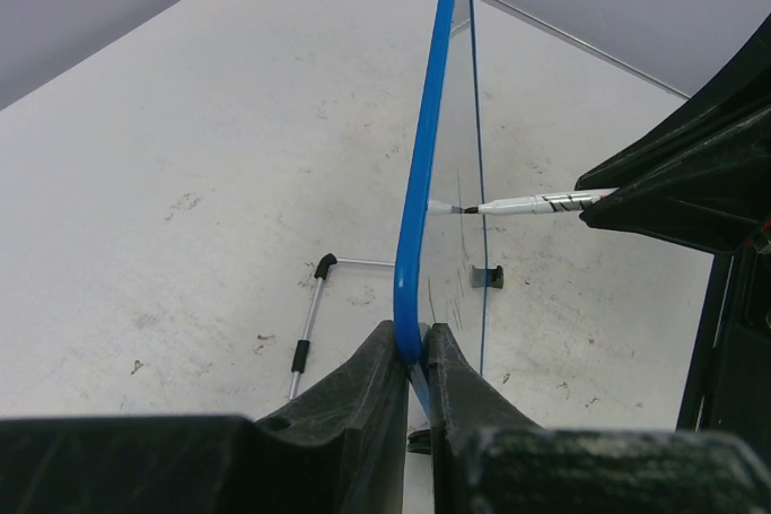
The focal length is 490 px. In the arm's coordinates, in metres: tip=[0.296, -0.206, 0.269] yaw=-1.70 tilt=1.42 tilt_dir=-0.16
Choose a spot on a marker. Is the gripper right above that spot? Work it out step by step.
Marker: pixel (560, 202)
Going straight down, the gripper lands at: (362, 470)
Error right in the image ≈ 0.076 m
Error up in the image ≈ 0.094 m
Image right, in the arm's axes = (cos(yaw), sin(yaw)) = (cos(-1.70), sin(-1.70)) = (-0.129, -0.992)
Image up, in the arm's axes = (-sin(yaw), cos(yaw)) = (0.992, -0.129)
Move = error right × image right + error up × image up = 0.076 × (-0.129, -0.992) + 0.094 × (0.992, -0.129) = (0.083, -0.088) m
Target = tip + move = (0.296, -0.206) + (0.083, -0.088) = (0.379, -0.294) m
Distance to move = √(0.083² + (-0.088)²) = 0.121 m
Lined up (within 0.02 m)? 0.121 ≥ 0.02, so no
